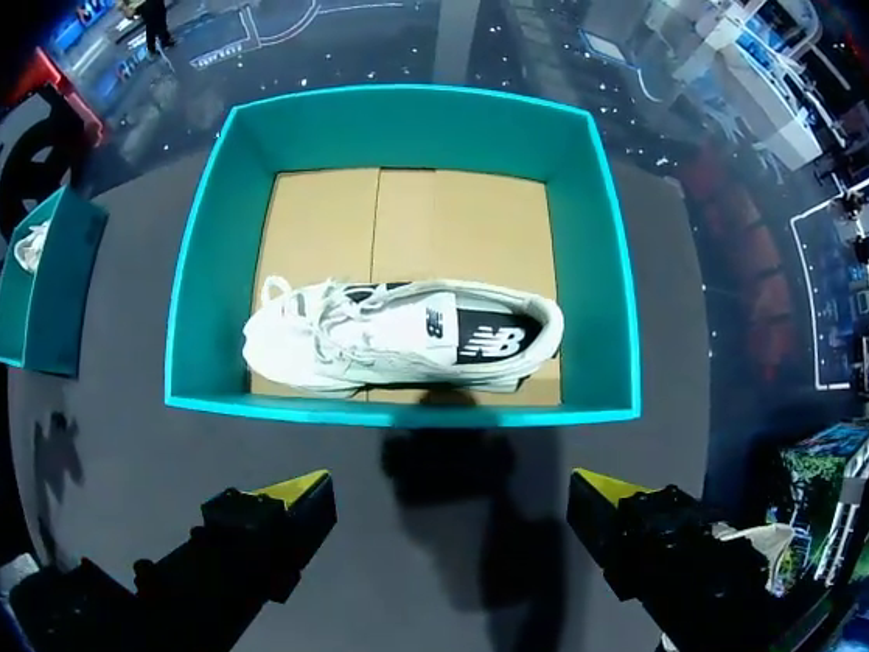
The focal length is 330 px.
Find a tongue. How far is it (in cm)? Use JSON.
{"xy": [418, 326], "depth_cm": 24.0}
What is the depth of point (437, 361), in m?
0.24
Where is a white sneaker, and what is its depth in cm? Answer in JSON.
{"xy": [331, 338], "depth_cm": 25.5}
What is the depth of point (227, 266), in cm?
26.8
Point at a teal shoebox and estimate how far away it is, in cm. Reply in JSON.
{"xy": [359, 125], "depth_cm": 27.4}
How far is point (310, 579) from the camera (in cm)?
30.7
